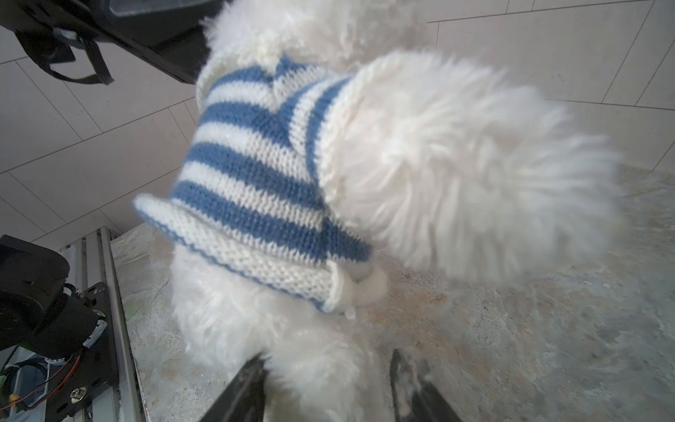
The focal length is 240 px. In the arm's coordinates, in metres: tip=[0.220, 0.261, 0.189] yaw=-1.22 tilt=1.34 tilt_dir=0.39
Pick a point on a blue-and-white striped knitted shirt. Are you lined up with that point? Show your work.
Blue-and-white striped knitted shirt: pixel (244, 210)
Going straight down, the gripper lands: below the image
Gap right in the image ≈ -0.012 m
Gap up in the image ≈ 0.019 m
Image right, in the arm's axes = (cos(yaw), sin(yaw)) = (cos(-1.22), sin(-1.22)) = (0.344, -0.939)
Image up, in the arm's axes = (-sin(yaw), cos(yaw)) = (0.939, 0.344)
Move = gap right × image right + gap up × image up = -0.012 × (0.344, -0.939) + 0.019 × (0.939, 0.344) = (0.014, 0.018) m
Target = tip + move = (0.220, 0.261) + (0.014, 0.018) = (0.234, 0.279) m
Length of the move = √(0.014² + 0.018²) = 0.023 m
Lined up (within 0.02 m)? 0.023 ≥ 0.02, so no
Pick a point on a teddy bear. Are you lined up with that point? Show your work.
Teddy bear: pixel (366, 147)
Going straight down, the gripper lands: below the image
Gap right in the image ≈ 0.025 m
Gap up in the image ≈ 0.014 m
Image right, in the arm's axes = (cos(yaw), sin(yaw)) = (cos(-1.22), sin(-1.22)) = (0.344, -0.939)
Image up, in the arm's axes = (-sin(yaw), cos(yaw)) = (0.939, 0.344)
Move = gap right × image right + gap up × image up = 0.025 × (0.344, -0.939) + 0.014 × (0.939, 0.344) = (0.022, -0.019) m
Target = tip + move = (0.220, 0.261) + (0.022, -0.019) = (0.242, 0.242) m
Length of the move = √(0.022² + (-0.019)²) = 0.029 m
Lined up (within 0.02 m)? 0.029 ≥ 0.02, so no
